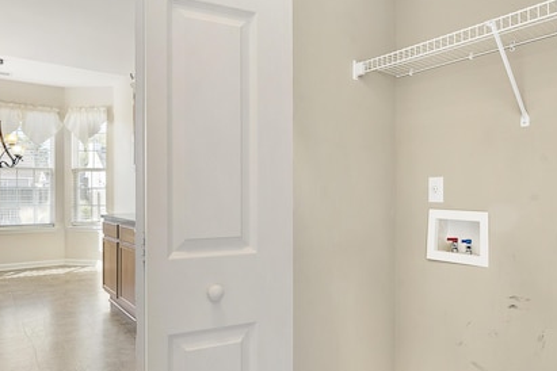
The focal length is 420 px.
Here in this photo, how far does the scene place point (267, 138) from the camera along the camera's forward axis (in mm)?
1338

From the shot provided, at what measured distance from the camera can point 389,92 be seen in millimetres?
2055

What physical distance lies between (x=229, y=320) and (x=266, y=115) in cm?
65

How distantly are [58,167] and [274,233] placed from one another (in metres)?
6.68

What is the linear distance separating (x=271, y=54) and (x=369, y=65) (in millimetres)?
716

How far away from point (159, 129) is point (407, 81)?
52.6 inches

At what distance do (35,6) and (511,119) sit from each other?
12.5 ft

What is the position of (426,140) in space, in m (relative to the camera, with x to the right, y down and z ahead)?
(0.70, -0.21, 1.96)

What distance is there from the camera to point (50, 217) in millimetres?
6918

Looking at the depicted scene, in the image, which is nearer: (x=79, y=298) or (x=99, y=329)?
(x=99, y=329)

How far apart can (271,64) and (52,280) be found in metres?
5.71

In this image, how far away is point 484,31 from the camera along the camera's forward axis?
1.72m

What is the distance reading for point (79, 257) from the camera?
6.91 metres

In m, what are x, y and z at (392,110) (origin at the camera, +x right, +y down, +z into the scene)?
(0.57, -0.37, 2.07)

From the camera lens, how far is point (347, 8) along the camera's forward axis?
6.20 ft

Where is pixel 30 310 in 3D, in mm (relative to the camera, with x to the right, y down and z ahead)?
(-2615, 1324, 4394)

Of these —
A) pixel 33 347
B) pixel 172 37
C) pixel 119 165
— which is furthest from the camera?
pixel 119 165

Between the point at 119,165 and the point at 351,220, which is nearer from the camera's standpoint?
the point at 351,220

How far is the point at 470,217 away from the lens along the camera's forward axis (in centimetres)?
179

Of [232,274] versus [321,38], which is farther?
[321,38]

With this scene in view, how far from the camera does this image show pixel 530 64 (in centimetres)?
161

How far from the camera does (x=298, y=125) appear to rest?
172 cm

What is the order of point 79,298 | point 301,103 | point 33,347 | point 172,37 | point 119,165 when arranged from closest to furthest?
point 172,37 → point 301,103 → point 33,347 → point 79,298 → point 119,165
